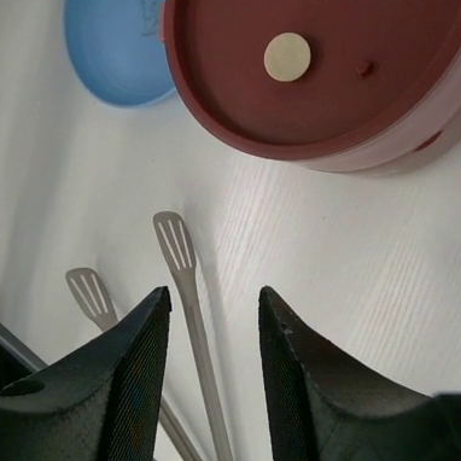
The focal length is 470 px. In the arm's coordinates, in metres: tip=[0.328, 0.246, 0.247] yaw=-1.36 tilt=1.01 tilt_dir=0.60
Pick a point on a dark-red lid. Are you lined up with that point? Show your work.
Dark-red lid: at (385, 6)
Going straight down, the gripper lands at: (378, 263)
Offset right in the picture ~ 0.039 m
Offset up in the picture ~ 0.112 m
Picture right, in the arm's axes = (cos(yaw), sin(yaw)) = (cos(-1.36), sin(-1.36)) = (0.209, -0.978)
Picture up, in the arm's axes = (-sin(yaw), cos(yaw)) = (0.978, 0.209)
Move = offset right * picture right + offset up * picture up = 0.039 * (0.209, -0.978) + 0.112 * (0.978, 0.209) = (0.118, -0.015) m
Goal = tip + move = (0.328, 0.246) + (0.118, -0.015) = (0.446, 0.231) m
Distance to move = sqrt(0.118**2 + (-0.015)**2) = 0.119 m
Lined up (within 0.02 m)? 0.119 >= 0.02, so no
